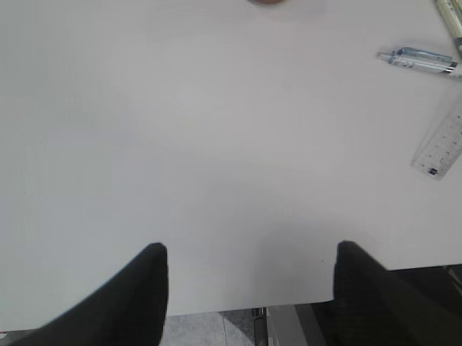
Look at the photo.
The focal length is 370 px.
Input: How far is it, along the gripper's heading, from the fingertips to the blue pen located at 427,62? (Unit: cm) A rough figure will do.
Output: 24 cm from the fingertips.
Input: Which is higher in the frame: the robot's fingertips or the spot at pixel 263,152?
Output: In the frame, the spot at pixel 263,152 appears higher than the robot's fingertips.
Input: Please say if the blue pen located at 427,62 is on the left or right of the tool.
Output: That's right.
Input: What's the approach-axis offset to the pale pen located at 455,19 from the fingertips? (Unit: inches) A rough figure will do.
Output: 10 in along the approach axis.
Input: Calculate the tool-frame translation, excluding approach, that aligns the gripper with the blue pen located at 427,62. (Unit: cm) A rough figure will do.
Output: It's 15 cm right and 4 cm up in the gripper's frame.
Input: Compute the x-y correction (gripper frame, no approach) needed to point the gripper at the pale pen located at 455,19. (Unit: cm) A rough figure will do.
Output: You'd move 18 cm right and 8 cm up.
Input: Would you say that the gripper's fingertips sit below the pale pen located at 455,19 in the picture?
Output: Yes.
